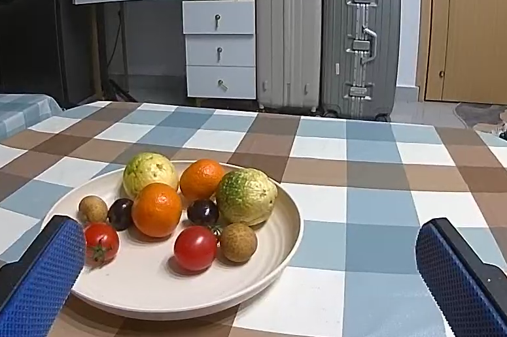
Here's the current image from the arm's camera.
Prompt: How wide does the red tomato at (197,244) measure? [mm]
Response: The red tomato at (197,244) has a width of 29 mm.

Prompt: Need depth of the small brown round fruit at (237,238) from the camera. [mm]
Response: Seen from the camera, the small brown round fruit at (237,238) lies at a depth of 264 mm.

